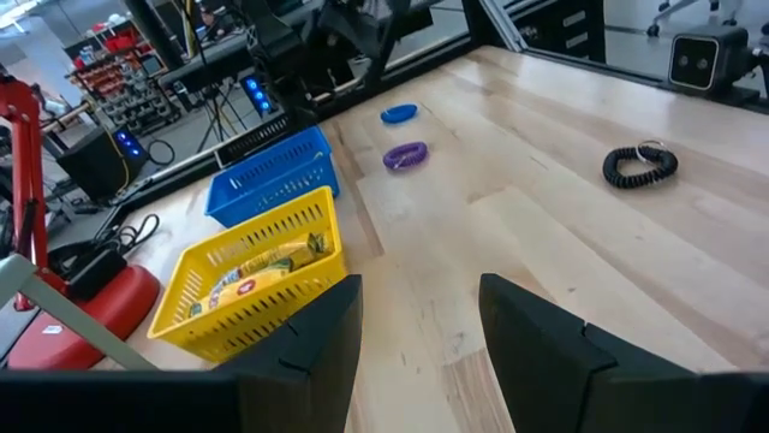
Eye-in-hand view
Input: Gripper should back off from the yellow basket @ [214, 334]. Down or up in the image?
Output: Up
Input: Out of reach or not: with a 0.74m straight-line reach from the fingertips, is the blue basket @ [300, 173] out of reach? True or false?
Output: False
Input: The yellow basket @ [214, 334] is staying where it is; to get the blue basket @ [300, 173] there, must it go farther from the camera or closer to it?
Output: Closer
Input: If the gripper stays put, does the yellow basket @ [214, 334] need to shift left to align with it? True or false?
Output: False
